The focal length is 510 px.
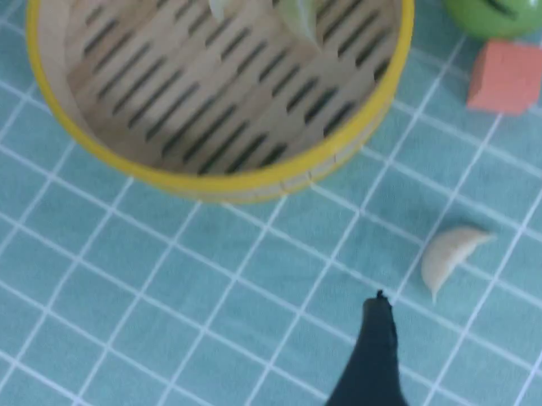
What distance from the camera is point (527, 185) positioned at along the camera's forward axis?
0.32 m

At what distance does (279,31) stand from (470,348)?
234 mm

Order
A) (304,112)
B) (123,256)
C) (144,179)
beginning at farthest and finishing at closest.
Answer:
(123,256) → (304,112) → (144,179)

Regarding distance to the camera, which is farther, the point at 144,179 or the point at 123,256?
the point at 123,256

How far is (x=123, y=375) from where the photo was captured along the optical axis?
33.6cm

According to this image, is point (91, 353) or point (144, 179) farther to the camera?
point (91, 353)

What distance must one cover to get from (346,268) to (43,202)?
208 mm

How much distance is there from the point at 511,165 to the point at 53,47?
0.974ft

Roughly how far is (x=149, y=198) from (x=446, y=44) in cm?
22.6

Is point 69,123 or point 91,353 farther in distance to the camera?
point 91,353

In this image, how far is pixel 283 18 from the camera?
32.7cm

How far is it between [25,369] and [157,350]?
0.09m

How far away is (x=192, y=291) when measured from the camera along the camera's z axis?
0.34m

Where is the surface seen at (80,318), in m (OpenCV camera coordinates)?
(-0.123, 0.075, 0.344)

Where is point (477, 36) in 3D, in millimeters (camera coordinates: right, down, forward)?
(128, -104, 311)

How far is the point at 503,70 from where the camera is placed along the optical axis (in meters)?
0.30

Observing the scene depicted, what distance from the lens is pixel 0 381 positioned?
34.5 cm

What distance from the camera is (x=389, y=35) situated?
319 mm

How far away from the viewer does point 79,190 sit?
35.8cm

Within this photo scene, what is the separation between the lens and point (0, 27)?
386 millimetres

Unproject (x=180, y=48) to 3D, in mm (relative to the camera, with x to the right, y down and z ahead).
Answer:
(-56, -98, 333)

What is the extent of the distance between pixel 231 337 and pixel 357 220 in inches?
4.36

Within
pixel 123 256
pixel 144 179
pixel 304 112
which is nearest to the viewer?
pixel 144 179
